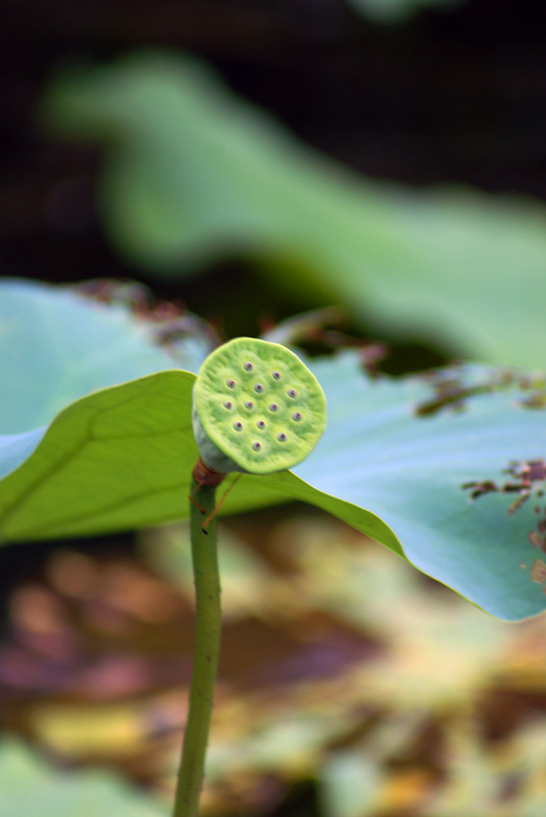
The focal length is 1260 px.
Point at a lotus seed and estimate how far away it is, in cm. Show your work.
Location: (256, 407)
Edges: (246, 338), (264, 473)
Apparent size = √((264 - 246)² + (473 - 338)²) = 136 px
Physical size ≈ 8.0 cm
Depth = focal length · physical size / apparent size = 1260 · 8.0 / 136 = 74.1 cm
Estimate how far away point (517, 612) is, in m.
0.868
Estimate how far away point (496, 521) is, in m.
0.953
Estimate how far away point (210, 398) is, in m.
0.737
